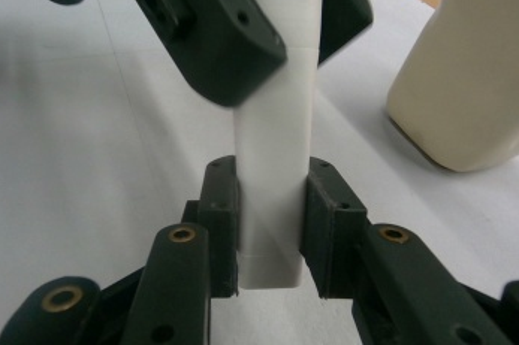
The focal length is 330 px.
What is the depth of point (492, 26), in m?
0.16
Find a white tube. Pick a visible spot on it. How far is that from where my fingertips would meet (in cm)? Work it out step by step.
Where the fingertips would meet: pixel (264, 184), depth: about 11.2 cm
White tube: pixel (272, 117), depth: about 8.0 cm
Ahead = object depth - fingertip depth = 8.0 - 11.2 = -3.2 cm
Right of the fingertips: about 0.0 cm
Down from the fingertips: about -1.8 cm
Straight-line distance = sqrt(ahead^2 + right^2 + down^2) = sqrt((-3.2)^2 + 0.0^2 + (-1.8)^2) = 3.7 cm
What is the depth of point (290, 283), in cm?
10.0
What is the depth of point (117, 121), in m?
0.21
